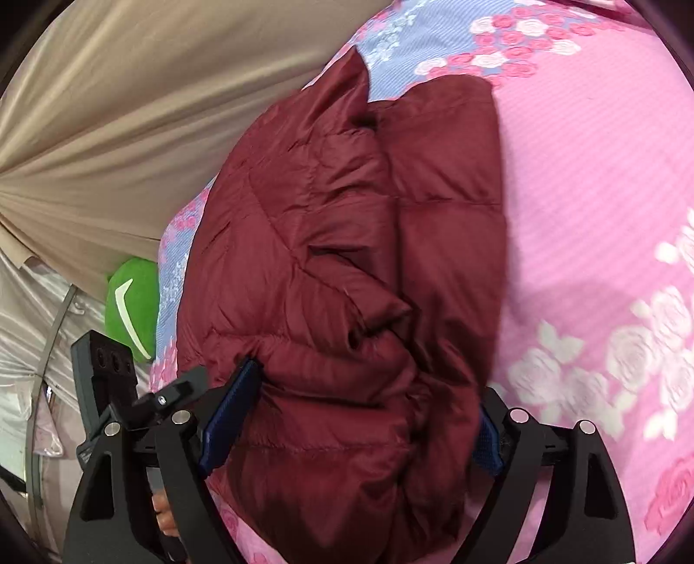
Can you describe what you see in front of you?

A folded or bunched-up dark red garment with a quilted, puffy look lies on a pink and blue floral fabric, between my black gripper fingers. Behind it is a beige draped surface, with a bright green item bearing a white curved mark at the left. Part of a person's hand is visible near the lower left, behind the gripper.

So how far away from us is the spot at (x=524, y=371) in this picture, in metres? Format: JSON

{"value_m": 0.091}

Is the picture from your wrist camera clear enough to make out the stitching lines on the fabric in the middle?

Yes, the seams and creases show clearly in the middle, though the lower part nearest the camera is a little blurry.

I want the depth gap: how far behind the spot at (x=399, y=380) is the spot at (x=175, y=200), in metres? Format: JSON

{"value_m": 0.490}

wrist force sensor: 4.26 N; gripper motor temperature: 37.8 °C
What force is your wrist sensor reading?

My wrist force sensor reads 4.26 N.

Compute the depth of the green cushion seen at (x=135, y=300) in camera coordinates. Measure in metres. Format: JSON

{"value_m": 0.680}

